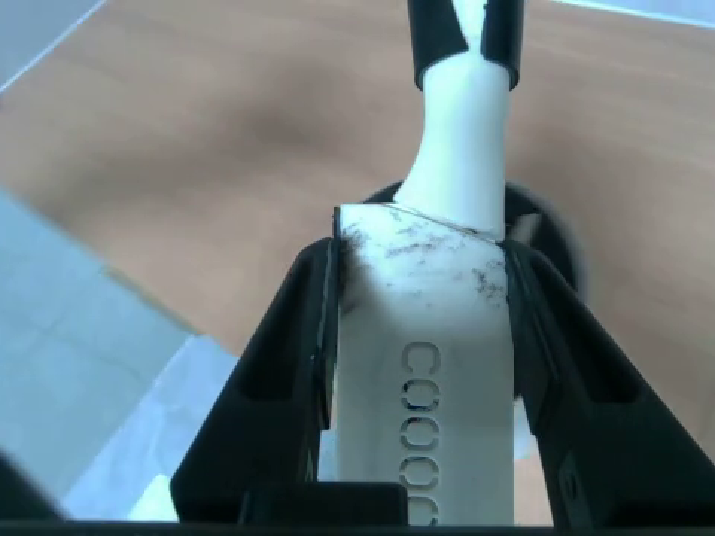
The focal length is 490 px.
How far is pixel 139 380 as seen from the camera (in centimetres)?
137.0

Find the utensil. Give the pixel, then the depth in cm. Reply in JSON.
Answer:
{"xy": [462, 134], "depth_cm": 12.5}

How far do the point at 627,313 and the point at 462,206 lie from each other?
377mm

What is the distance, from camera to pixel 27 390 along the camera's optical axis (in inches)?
44.56

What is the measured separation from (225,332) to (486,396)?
0.447 meters

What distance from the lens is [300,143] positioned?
0.650 metres

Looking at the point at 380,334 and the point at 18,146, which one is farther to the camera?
the point at 18,146

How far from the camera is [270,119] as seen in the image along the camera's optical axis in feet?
2.268

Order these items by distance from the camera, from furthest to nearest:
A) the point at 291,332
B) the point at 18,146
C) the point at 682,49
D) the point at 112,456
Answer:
1. the point at 112,456
2. the point at 18,146
3. the point at 682,49
4. the point at 291,332

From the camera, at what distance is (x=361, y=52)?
0.718m

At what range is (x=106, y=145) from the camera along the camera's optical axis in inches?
30.11

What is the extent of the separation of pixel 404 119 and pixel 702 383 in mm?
435

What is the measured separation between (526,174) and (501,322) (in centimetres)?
45.3

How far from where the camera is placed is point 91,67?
2.976 feet

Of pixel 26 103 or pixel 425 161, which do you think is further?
pixel 26 103

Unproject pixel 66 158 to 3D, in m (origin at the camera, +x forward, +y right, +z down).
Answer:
(0.779, -0.452, -0.171)

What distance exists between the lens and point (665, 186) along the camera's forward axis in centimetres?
47.8

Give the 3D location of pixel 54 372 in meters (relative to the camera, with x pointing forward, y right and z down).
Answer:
(1.161, -0.700, 0.243)
